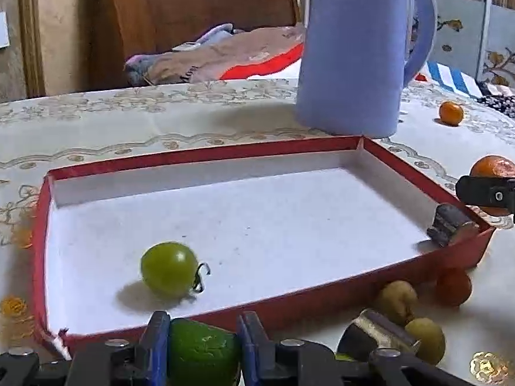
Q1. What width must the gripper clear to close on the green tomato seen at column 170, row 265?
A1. Around 4 centimetres across.

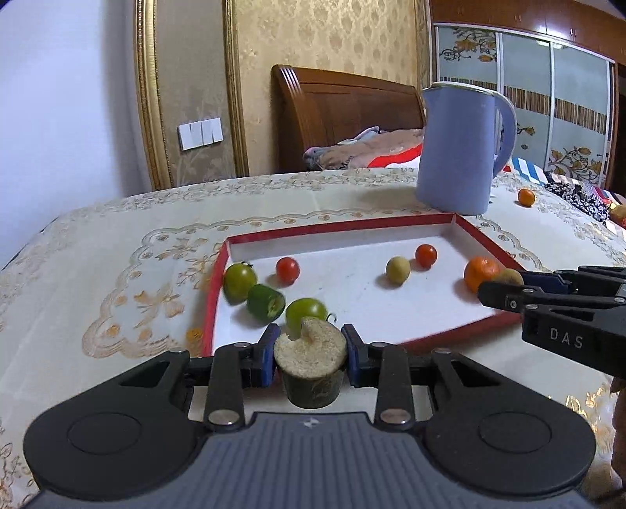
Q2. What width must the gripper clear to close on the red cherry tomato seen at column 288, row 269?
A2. Around 3 centimetres across.

